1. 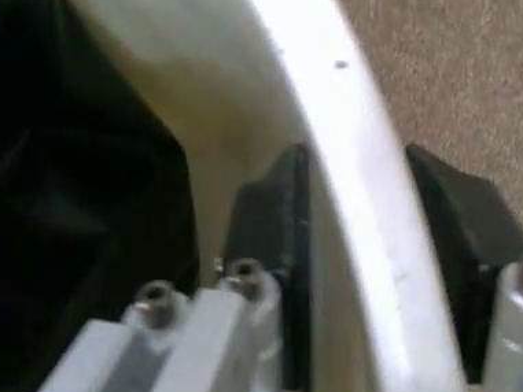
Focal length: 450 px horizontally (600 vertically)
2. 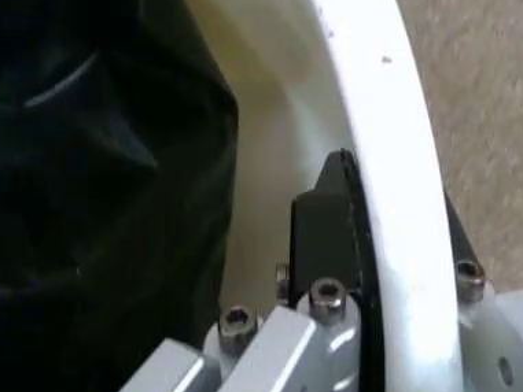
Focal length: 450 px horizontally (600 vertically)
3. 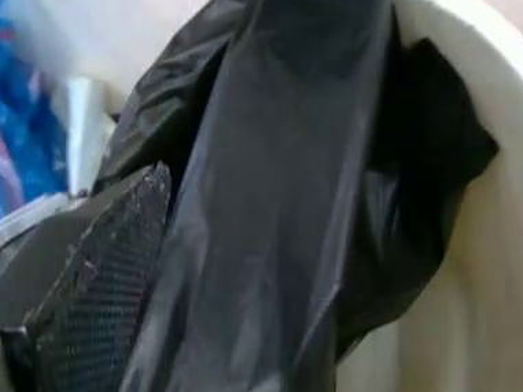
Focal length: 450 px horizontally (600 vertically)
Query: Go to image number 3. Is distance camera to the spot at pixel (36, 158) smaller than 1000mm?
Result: yes
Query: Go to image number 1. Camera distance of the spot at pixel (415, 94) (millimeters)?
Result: roughly 312mm
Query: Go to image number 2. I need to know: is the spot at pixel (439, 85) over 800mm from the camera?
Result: no
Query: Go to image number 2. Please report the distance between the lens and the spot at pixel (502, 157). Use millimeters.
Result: roughly 319mm
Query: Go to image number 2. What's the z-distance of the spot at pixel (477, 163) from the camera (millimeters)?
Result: roughly 325mm
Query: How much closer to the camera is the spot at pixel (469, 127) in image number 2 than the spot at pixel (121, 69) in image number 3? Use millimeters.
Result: 396mm
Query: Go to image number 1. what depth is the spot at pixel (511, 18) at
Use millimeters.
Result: roughly 295mm
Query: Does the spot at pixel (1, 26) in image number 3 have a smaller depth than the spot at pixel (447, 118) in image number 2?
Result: no
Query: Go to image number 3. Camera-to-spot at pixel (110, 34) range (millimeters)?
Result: roughly 672mm
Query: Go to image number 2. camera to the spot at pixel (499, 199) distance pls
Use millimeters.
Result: roughly 319mm
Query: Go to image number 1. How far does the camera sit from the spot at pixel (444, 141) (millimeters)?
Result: roughly 305mm
